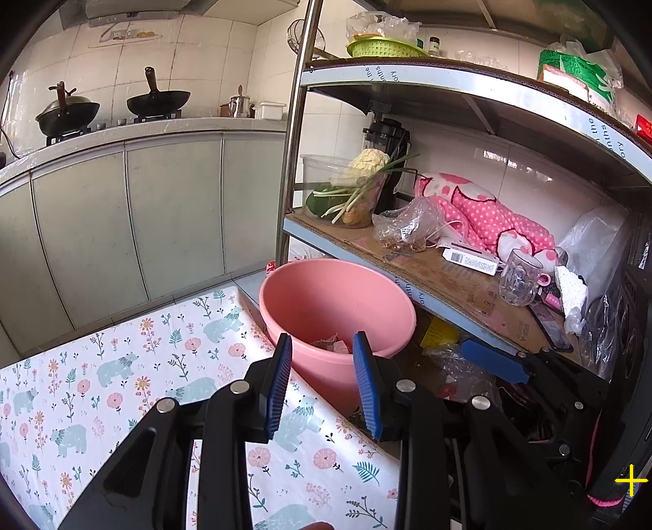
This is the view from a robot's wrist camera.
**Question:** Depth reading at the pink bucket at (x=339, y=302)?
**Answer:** 18.5 in or so.

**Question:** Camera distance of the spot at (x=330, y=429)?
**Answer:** Around 8.3 in.

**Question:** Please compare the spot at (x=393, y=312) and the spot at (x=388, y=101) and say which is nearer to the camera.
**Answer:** The spot at (x=393, y=312) sits closer.

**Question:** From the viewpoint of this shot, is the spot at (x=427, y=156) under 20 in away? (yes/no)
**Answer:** no

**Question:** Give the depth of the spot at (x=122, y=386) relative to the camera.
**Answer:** About 7.9 in from the camera.

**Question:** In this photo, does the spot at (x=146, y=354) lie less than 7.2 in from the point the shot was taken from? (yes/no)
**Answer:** no

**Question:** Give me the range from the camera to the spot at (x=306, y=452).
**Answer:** It's about 7.6 in away.

